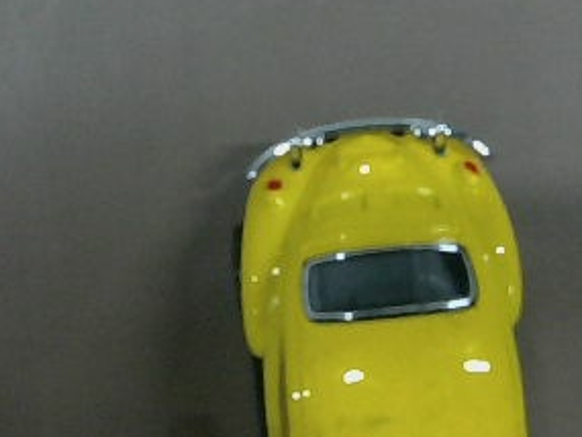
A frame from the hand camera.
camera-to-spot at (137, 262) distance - 0.177 meters.
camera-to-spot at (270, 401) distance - 0.151 meters.
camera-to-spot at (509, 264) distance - 0.152 meters.
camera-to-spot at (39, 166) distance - 0.174 meters.
